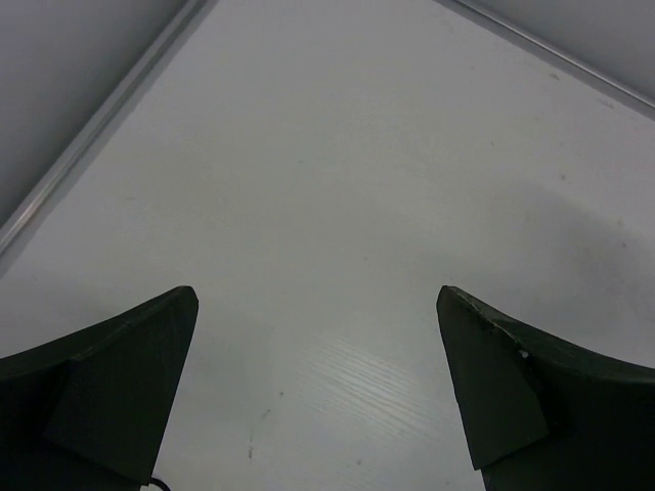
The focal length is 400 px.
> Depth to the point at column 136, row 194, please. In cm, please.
Approximately 38 cm.
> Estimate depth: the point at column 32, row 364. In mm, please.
It's about 76 mm away.
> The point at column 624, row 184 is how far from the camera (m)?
0.50 m or so.
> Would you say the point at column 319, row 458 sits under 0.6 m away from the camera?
yep
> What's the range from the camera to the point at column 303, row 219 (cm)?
I'd say 40 cm.
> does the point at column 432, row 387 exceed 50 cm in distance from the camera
nope
